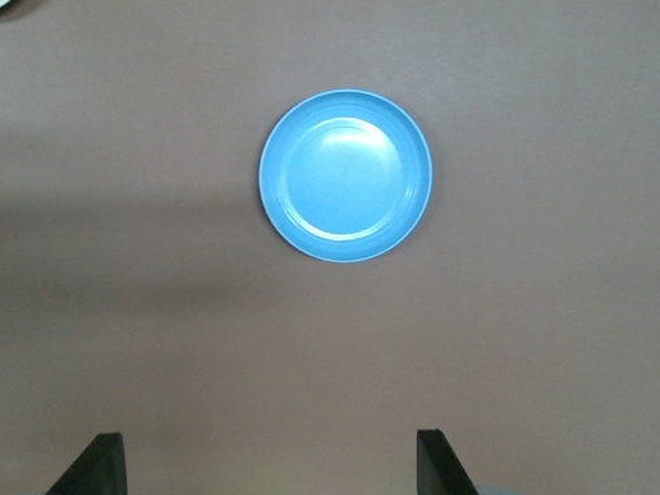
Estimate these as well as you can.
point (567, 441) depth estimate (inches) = 27.1
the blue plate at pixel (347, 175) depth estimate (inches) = 23.1
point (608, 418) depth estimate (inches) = 26.9
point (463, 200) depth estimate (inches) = 23.9
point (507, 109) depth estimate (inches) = 23.0
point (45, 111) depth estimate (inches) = 21.9
